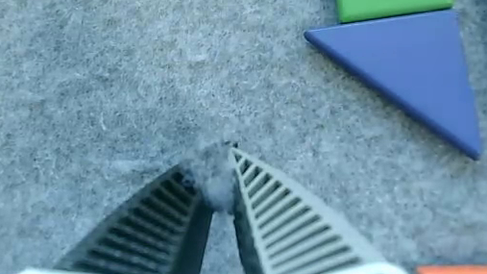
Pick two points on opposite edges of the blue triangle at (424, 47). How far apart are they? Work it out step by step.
Real size ≈ 3.3 cm
Endpoints: (389, 98), (451, 10)
Apparent size = √((451 - 389)² + (98 - 10)²) = 108 px
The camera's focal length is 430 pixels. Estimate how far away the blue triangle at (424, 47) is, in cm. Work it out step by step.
Distance = focal length · real size / apparent size = 430 · 3.3 / 108 = 13.1 cm
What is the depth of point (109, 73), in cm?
16.9
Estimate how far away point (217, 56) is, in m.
0.160
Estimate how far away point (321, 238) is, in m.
0.089
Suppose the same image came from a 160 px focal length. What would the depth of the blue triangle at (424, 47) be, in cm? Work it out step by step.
Distance = focal length · real size / apparent size = 160 · 3.3 / 108 = 4.9 cm
